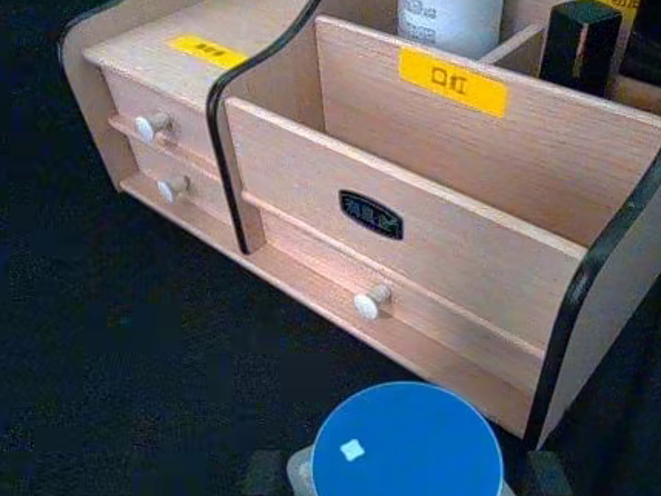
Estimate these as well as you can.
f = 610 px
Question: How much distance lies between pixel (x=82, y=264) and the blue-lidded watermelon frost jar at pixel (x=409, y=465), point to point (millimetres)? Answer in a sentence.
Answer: The estimated distance from the blue-lidded watermelon frost jar at pixel (x=409, y=465) to pixel (x=82, y=264) is 228 mm.

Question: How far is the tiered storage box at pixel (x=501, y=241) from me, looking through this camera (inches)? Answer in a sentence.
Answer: The tiered storage box at pixel (x=501, y=241) appears at a camera distance of 7.4 in.

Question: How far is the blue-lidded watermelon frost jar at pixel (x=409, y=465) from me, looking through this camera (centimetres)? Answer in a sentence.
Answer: From the lens, the blue-lidded watermelon frost jar at pixel (x=409, y=465) is about 16.2 cm away.

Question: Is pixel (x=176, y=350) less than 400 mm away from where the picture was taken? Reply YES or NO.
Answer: YES

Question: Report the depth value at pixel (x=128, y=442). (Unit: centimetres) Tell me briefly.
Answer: Measured from the camera, pixel (x=128, y=442) is 24.4 cm away.

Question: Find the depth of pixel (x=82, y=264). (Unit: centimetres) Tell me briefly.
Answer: The range from the camera to pixel (x=82, y=264) is 32.5 cm.

